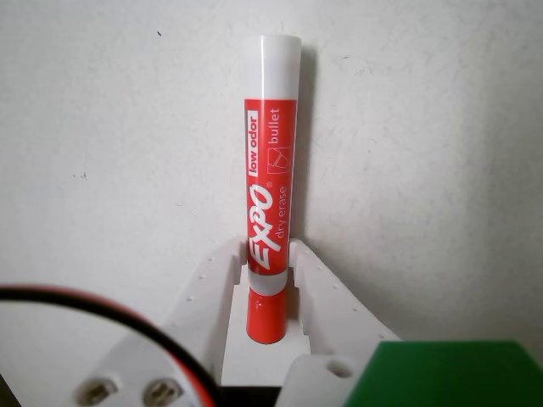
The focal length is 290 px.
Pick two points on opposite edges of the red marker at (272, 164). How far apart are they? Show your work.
True size ≈ 12.3 cm
Endpoints: (272, 36), (272, 342)
Size in pixels = 342 − 36 = 306 px
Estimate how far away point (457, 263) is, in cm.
10.8
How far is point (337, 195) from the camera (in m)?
0.112
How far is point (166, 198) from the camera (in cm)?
13.4
